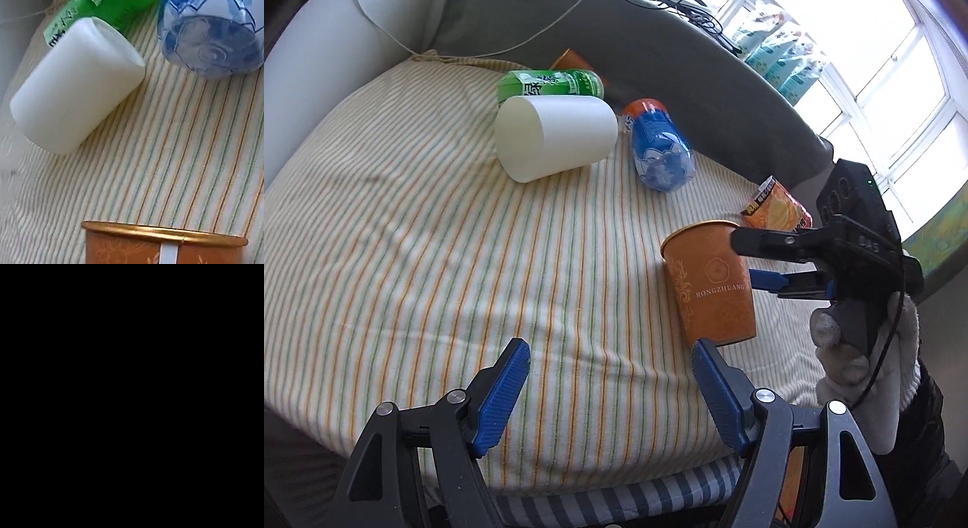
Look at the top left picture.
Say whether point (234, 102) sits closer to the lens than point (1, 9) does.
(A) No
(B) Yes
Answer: (B)
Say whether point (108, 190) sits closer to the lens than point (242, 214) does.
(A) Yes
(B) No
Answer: (B)
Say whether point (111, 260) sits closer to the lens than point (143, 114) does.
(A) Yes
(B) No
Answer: (A)
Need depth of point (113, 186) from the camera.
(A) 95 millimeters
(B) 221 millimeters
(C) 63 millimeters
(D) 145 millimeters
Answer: (B)
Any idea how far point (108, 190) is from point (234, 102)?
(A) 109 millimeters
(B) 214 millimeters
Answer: (A)
